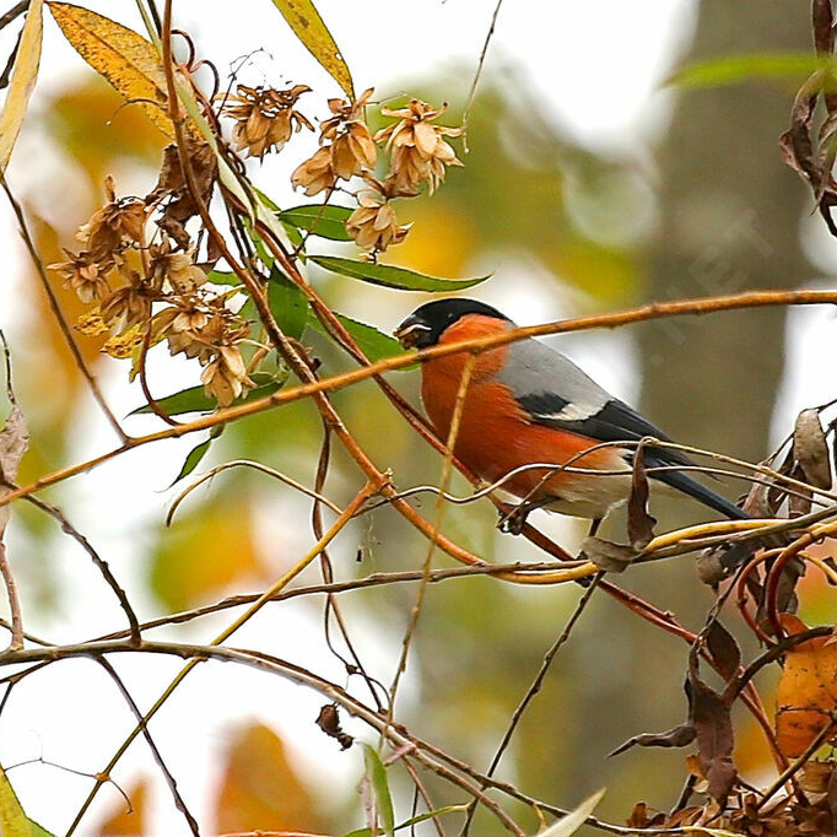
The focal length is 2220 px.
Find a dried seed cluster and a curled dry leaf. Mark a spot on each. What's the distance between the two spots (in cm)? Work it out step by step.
Dried seed cluster: at (161, 275), depth ≈ 91.5 cm
Curled dry leaf: at (3, 470), depth ≈ 87.6 cm
Gap across the image ≈ 9.7 cm
Depth gap = 91.5 - 87.6 = 3.9 cm
Straight-line distance = √(gap across the image² + depth gap²) = √(9.7² + 3.9²) = 10.5 cm
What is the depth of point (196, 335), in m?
0.92
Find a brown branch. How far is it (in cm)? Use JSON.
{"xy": [605, 323], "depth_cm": 80.2}
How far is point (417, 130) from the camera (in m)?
0.97
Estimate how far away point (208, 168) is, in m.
0.89
